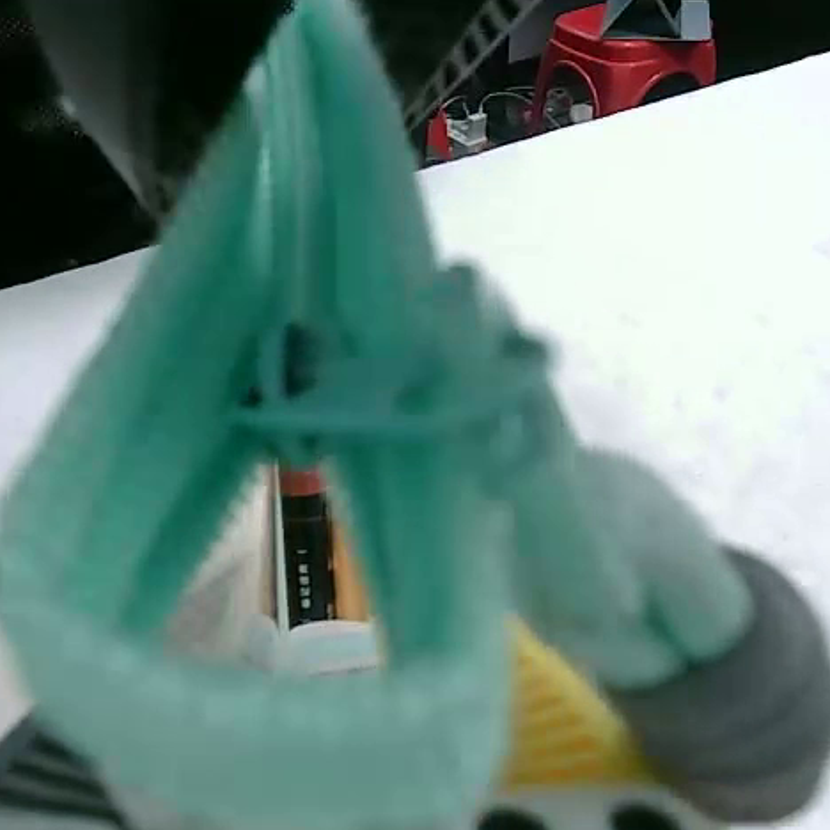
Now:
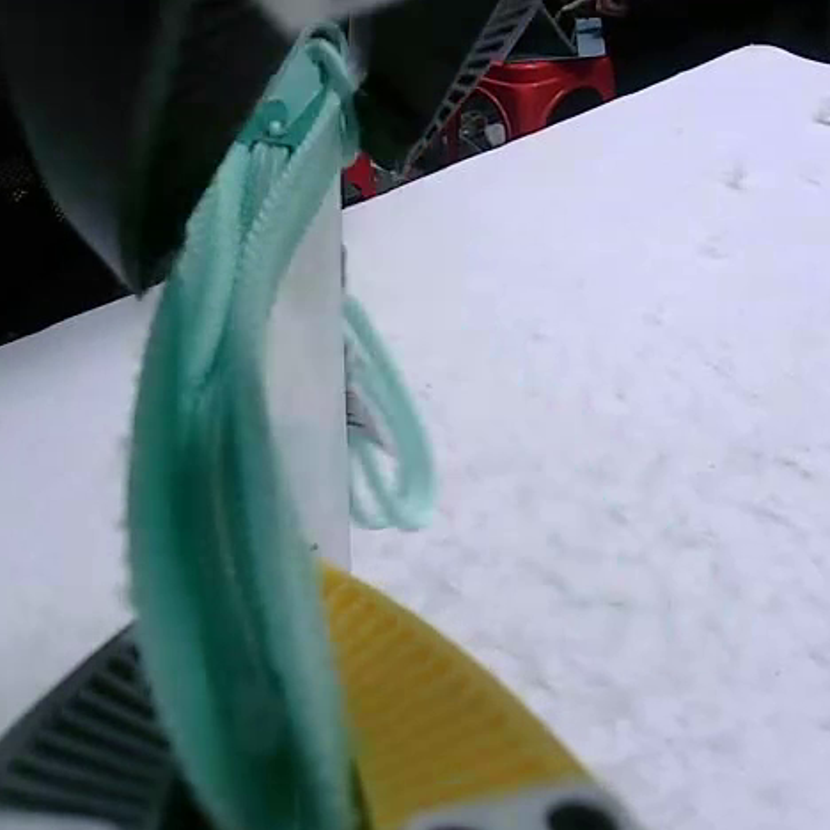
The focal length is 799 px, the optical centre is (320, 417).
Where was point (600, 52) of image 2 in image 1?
[705, 36]
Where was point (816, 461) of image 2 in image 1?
out of view
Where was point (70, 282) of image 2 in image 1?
[133, 219]
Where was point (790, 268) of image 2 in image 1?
out of view
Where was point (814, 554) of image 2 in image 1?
out of view
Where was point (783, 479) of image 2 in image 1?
out of view
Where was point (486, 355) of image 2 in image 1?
[573, 336]
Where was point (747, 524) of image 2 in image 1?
out of view
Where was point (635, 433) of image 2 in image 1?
[734, 438]
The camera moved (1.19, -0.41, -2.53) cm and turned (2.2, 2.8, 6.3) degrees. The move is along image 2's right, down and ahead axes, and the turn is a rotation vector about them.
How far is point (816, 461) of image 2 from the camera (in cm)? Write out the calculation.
Same point in image 1: out of view, so can't triangulate
Depth by eye ≈ 33.3 cm
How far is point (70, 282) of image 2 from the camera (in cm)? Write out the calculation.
Same point in image 1: (133, 219)
Lens distortion: small
Corrected for the turn = (133, 219) rotated by (-2.2, -2.8, -6.3) degrees = (74, 273)
Shift in y = 273 − 282 = -9 px, too small to triangulate
Depth by eye ≈ 65.8 cm
